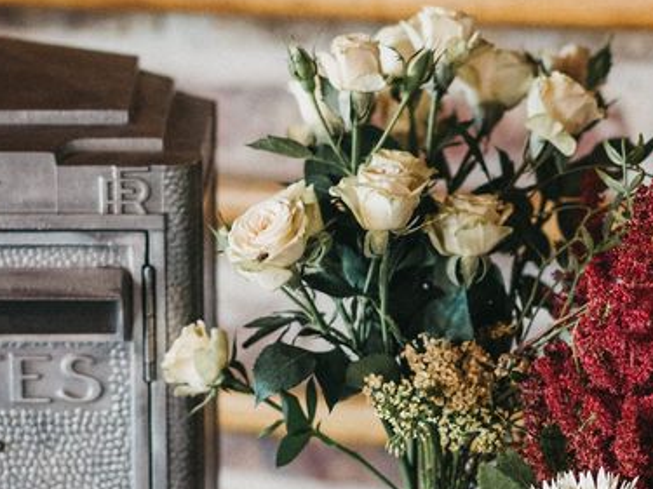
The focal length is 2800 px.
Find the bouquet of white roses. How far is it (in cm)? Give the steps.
Position in the image: (415, 241)
Endpoints: (282, 463), (509, 49)
Span in pixels = sqrt((509 - 282)^2 + (463 - 49)^2) = 472 px
Physical span: about 23.6 cm
Depth = focal length * physical span / span in pixels = 2800 * 23.6 / 472 = 140.0 cm
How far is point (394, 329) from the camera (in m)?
1.395
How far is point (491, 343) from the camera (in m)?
1.411
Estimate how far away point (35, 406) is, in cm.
144.8
